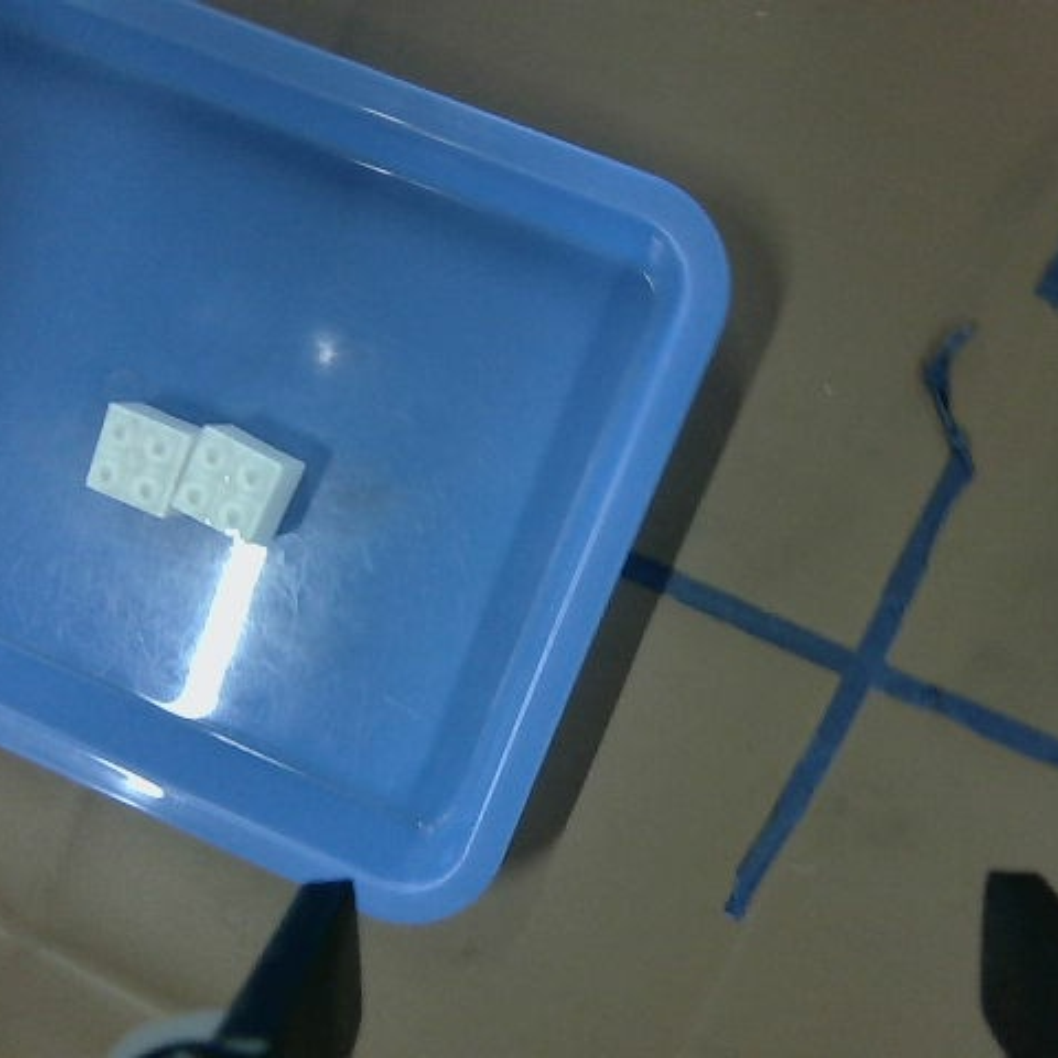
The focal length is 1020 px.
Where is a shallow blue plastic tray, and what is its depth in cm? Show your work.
Position in the image: (159, 203)
Edges: (51, 766), (343, 60)
Size in pixels = sqrt((343 - 51)^2 + (766 - 60)^2) = 764 px
Real size: about 26.4 cm
Depth = focal length * real size / size in pixels = 1020 * 26.4 / 764 = 35.2 cm
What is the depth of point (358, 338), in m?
0.361
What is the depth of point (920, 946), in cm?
35.6
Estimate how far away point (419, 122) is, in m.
0.318
